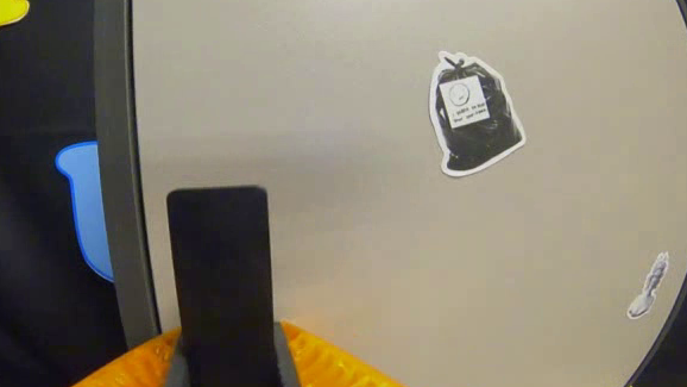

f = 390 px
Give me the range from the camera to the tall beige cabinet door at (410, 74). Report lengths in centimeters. Around 18.0 cm.
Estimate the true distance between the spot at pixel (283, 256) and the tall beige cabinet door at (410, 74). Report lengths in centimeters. 11.6 cm or so.
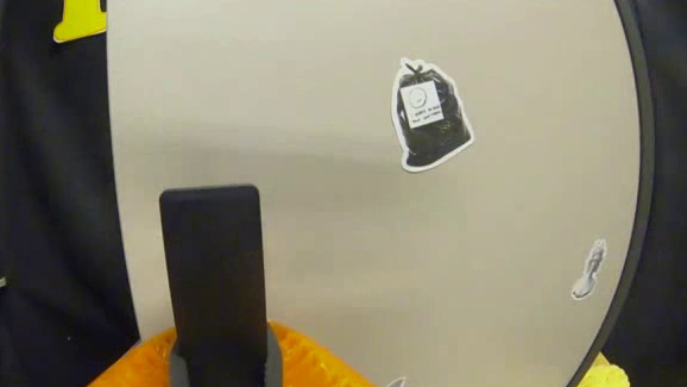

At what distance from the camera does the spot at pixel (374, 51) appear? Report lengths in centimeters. The camera is 14.1 cm from the spot at pixel (374, 51).
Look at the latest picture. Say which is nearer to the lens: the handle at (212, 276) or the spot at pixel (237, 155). The handle at (212, 276) is the nearer one.
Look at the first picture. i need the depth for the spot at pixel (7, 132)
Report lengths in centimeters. Roughly 40.1 cm.
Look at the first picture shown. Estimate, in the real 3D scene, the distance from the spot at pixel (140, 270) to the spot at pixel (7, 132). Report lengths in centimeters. Just about 50.0 cm.
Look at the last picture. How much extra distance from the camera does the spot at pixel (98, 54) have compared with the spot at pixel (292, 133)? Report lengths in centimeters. 43.3 cm, approximately.
